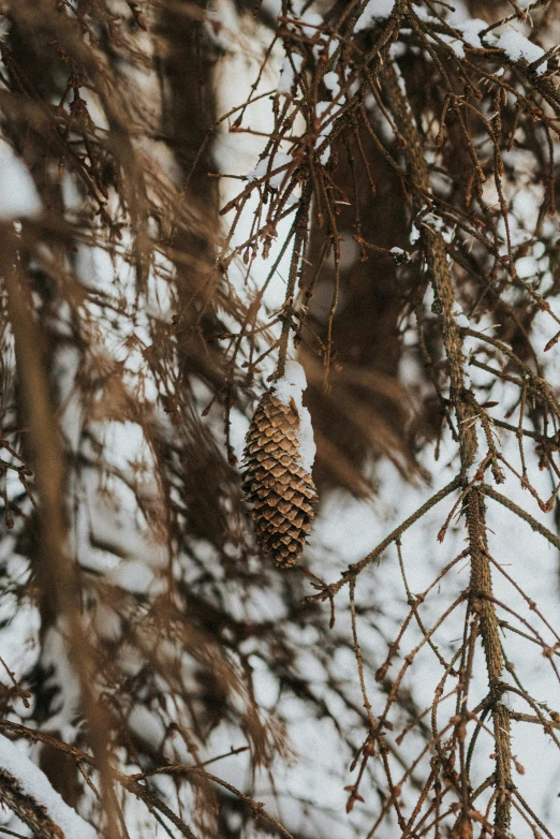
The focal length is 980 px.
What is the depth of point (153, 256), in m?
0.75
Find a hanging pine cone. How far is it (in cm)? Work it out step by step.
Location: (282, 469)
Edges: (280, 565), (286, 362)
Span in the image = sqrt((286 - 280)^2 + (565 - 362)^2) = 203 px
Physical span ≈ 12.3 cm
Distance from the camera = focal length * physical span / span in the image = 980 * 12.3 / 203 = 59.4 cm
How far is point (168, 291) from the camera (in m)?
0.79
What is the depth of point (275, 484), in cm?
58.8
